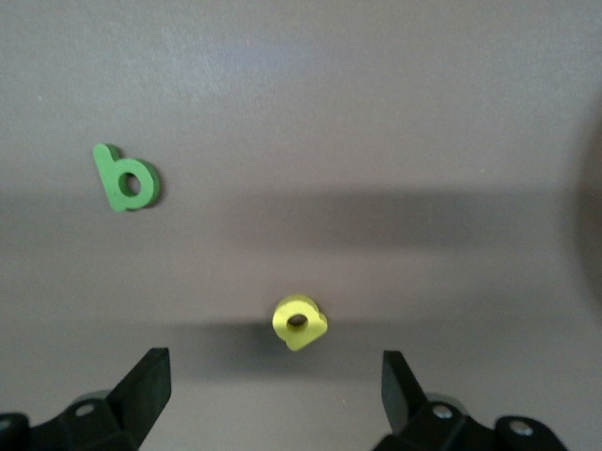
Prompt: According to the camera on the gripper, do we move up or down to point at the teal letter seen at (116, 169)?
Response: up

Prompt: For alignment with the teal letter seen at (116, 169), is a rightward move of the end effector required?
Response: nope

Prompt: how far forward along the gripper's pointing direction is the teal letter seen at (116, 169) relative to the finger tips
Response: ~1.6 centimeters

